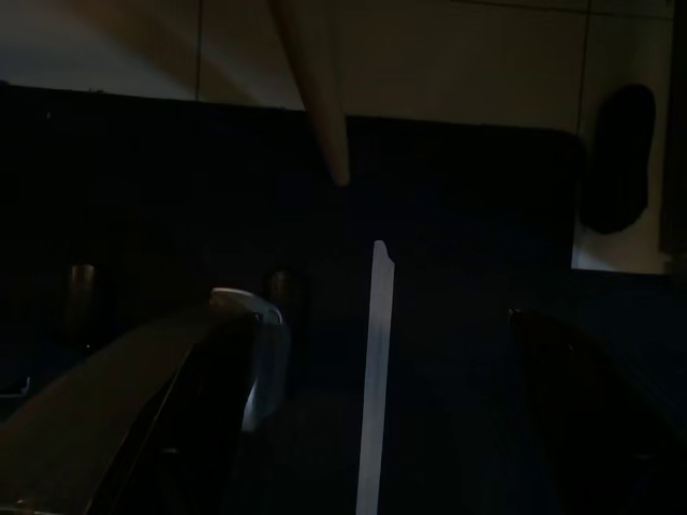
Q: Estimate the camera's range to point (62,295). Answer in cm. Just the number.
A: 55.2
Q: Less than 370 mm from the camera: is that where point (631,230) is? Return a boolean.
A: false
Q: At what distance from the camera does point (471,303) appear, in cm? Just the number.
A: 57.0
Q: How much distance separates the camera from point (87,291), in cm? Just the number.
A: 54.9
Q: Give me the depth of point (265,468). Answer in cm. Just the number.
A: 56.5
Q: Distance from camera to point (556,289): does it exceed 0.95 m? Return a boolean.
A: false
